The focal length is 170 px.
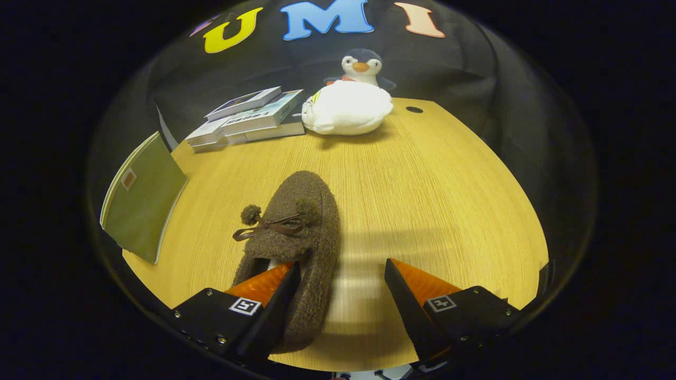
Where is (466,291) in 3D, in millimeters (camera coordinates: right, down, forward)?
(72, 63, 66)

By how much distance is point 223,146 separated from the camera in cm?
37.4

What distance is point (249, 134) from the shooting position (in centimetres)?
34.6

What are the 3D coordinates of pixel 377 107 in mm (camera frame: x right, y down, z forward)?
(63, -184, 268)

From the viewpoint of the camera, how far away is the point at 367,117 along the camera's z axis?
275mm

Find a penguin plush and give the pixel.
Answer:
(362, 64)

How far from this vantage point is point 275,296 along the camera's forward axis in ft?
0.276

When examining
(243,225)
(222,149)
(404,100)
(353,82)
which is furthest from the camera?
(404,100)

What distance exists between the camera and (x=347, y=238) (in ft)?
0.610

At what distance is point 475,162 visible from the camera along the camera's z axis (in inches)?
10.32

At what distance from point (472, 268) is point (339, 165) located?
25.6cm

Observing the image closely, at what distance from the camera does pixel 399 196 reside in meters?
0.221

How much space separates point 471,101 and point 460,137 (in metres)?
0.375

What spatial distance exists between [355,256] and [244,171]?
0.881 ft

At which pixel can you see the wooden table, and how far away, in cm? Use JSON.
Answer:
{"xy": [423, 200], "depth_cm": 21.3}

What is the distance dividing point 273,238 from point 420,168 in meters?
0.238

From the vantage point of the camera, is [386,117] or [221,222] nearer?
[221,222]

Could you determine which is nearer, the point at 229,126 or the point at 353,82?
the point at 353,82

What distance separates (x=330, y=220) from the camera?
167 millimetres
